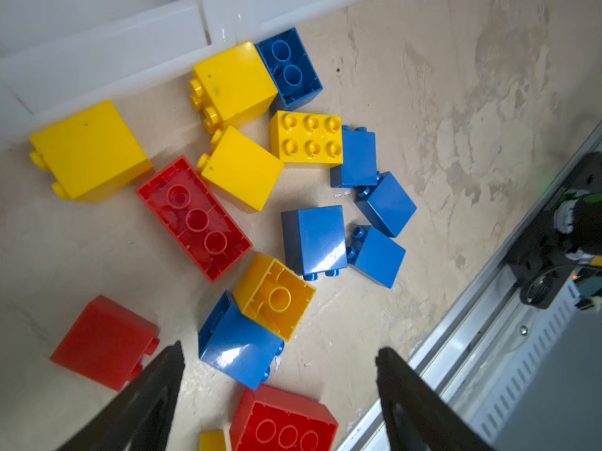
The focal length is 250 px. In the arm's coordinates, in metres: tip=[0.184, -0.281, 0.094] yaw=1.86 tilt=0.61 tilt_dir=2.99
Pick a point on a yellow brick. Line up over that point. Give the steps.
Yellow brick: pixel (88, 149)
Going straight down, the gripper lands at: (261, 326)
Error right in the picture ≈ -0.082 m
Error up in the picture ≈ 0.084 m
Picture right, in the arm's axes = (cos(yaw), sin(yaw)) = (cos(1.86), sin(1.86)) = (-0.285, 0.958)
Picture up, in the arm's axes = (-sin(yaw), cos(yaw)) = (-0.958, -0.285)
Move = error right × picture right + error up × picture up = -0.082 × (-0.285, 0.958) + 0.084 × (-0.958, -0.285) = (-0.057, -0.102) m
Goal = tip + move = (0.184, -0.281) + (-0.057, -0.102) = (0.127, -0.383) m
Distance to move = √((-0.057)² + (-0.102)²) = 0.117 m
Already lined up (within 0.02 m)? 0.117 ≥ 0.02, so no
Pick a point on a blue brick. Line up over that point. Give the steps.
Blue brick: pixel (314, 235)
Going straight down, the gripper lands at: (261, 326)
Error right in the picture ≈ 0.036 m
Error up in the picture ≈ 0.046 m
Picture right, in the arm's axes = (cos(yaw), sin(yaw)) = (cos(1.86), sin(1.86)) = (-0.285, 0.958)
Picture up, in the arm's axes = (-sin(yaw), cos(yaw)) = (-0.958, -0.285)
Move = error right × picture right + error up × picture up = 0.036 × (-0.285, 0.958) + 0.046 × (-0.958, -0.285) = (-0.054, 0.021) m
Goal = tip + move = (0.184, -0.281) + (-0.054, 0.021) = (0.130, -0.260) m
Distance to move = √((-0.054)² + 0.021²) = 0.058 m
Already lined up (within 0.02 m)? 0.058 ≥ 0.02, so no
